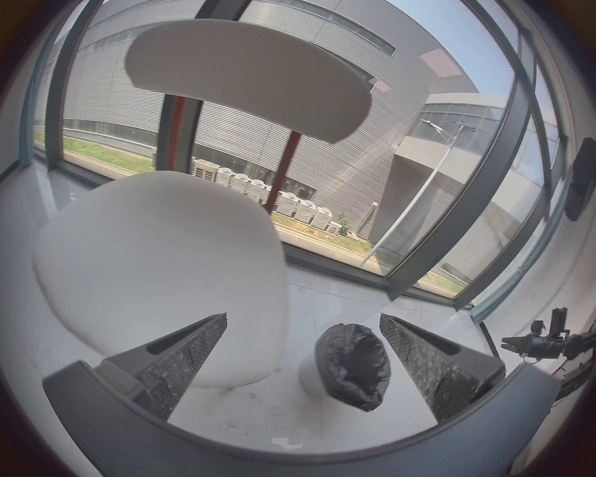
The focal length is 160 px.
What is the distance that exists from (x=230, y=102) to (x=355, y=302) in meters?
0.993

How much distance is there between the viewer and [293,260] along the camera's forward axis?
86.0 centimetres

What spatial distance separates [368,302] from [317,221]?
1.942 feet

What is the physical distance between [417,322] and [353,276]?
0.669 meters

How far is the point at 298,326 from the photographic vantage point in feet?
2.023

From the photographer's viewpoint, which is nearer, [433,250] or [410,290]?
[433,250]

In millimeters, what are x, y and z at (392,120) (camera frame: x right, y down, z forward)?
(396, -498, 520)

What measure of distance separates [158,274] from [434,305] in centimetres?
199.1

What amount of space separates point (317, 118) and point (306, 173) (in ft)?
1.490

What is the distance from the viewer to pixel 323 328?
0.661m

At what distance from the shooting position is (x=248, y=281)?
0.643 feet

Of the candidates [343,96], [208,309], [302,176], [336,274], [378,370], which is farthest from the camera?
[336,274]

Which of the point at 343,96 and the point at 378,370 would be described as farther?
the point at 378,370

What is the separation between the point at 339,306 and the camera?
31.08 inches

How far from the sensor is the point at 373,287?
103.2cm

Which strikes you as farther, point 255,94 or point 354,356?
point 354,356

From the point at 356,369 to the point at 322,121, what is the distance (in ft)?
2.119

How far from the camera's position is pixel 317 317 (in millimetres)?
690

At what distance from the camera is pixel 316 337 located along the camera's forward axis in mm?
612

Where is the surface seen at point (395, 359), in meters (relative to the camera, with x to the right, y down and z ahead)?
(0.518, 0.644, 0.651)

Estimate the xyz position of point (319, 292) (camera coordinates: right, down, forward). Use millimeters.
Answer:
(110, 279, 810)

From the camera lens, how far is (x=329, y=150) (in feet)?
2.013

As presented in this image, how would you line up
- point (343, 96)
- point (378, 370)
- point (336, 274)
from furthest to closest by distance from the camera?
point (336, 274) → point (378, 370) → point (343, 96)
